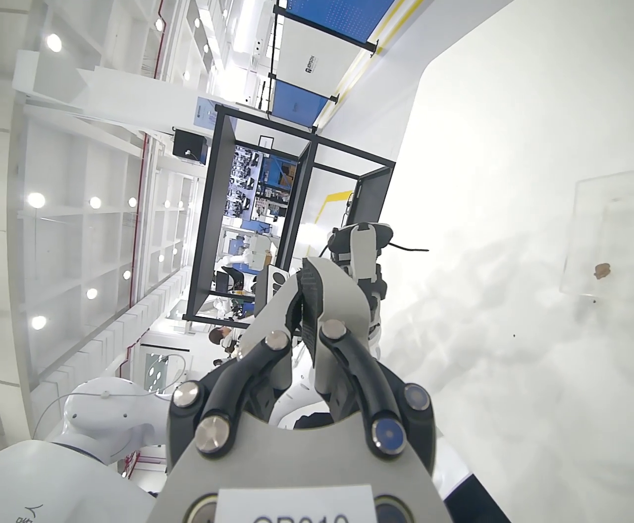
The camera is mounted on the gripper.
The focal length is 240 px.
Between the table located at column 496, row 149 and the spot at pixel column 191, row 52, the more distant from the lens is the spot at pixel column 191, row 52.
The z-distance from the camera to the spot at pixel column 545, row 70 is 25.6 centimetres.
The real-world distance between the spot at pixel column 191, row 52 and the table located at column 496, row 149 is approximately 603.0 centimetres.
The camera is separated from the spot at pixel column 456, row 177 by 37.0 centimetres.
The 3D distance between the spot at pixel column 479, row 349 and the spot at pixel column 119, row 295 comes to 583.2 centimetres.
Ranking the spot at pixel column 119, row 295 and the spot at pixel column 498, row 36 by depth, the farther comes out as the spot at pixel column 119, row 295.
The camera's distance to the spot at pixel column 479, row 349 comes out to 27.9 centimetres.
The spot at pixel column 517, row 392 has a depth from the camera of 22.9 centimetres.
